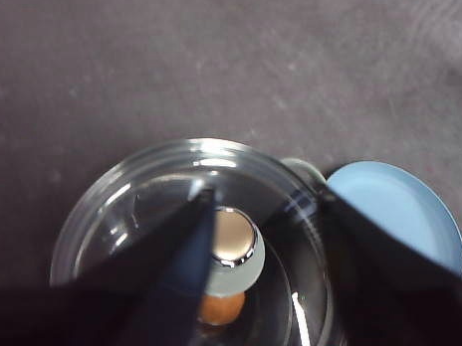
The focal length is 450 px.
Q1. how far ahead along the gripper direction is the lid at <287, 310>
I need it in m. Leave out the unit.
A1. 0.215

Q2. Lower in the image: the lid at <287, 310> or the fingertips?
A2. the lid at <287, 310>

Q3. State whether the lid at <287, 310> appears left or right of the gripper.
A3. right

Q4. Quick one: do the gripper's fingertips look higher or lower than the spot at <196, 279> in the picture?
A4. higher

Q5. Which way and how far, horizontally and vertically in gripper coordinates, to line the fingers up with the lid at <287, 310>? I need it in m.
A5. right 0.018 / down 0.253

